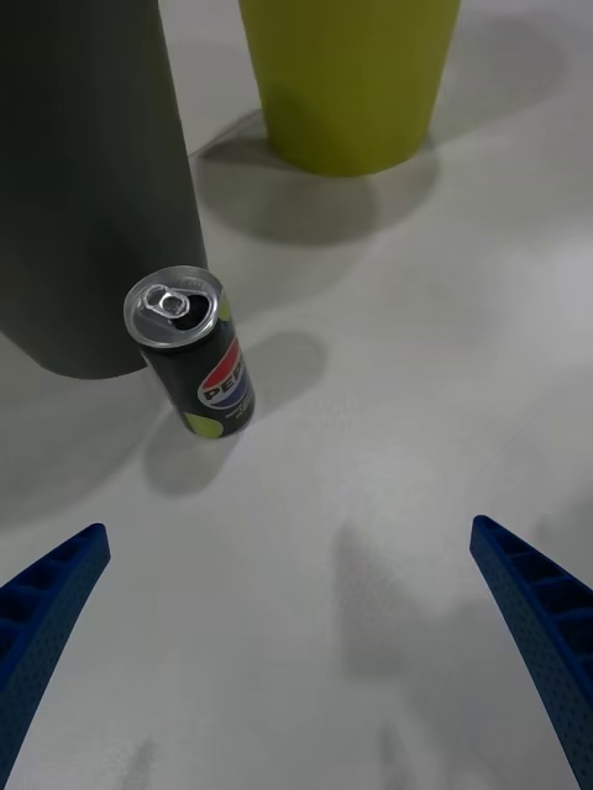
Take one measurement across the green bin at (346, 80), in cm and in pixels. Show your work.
Real span ≈ 15.2 cm
Edges: (258, 88), (437, 88)
Span in pixels = 437 − 258 = 179 px
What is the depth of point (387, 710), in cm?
23.6
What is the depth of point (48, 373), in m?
0.358
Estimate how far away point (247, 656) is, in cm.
25.3
